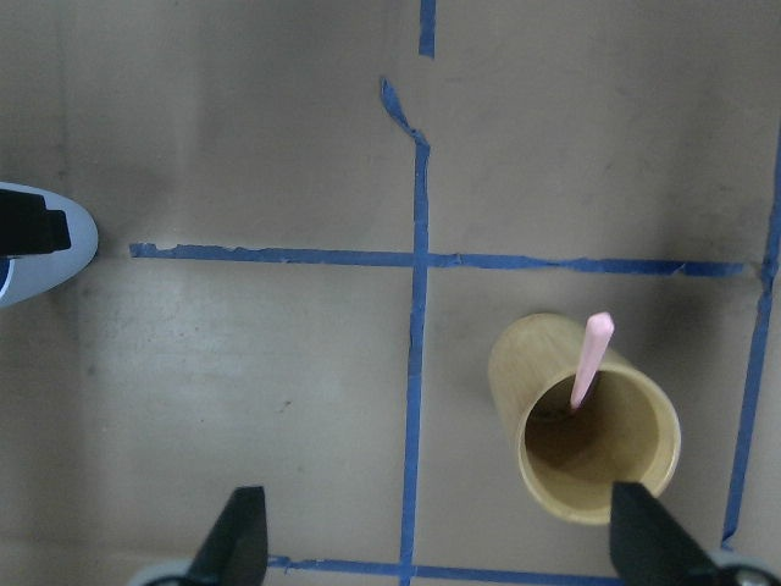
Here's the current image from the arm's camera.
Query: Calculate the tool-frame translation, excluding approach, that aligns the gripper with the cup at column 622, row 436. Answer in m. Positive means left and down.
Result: [-0.118, 0.038]
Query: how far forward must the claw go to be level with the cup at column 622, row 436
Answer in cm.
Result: 15.7
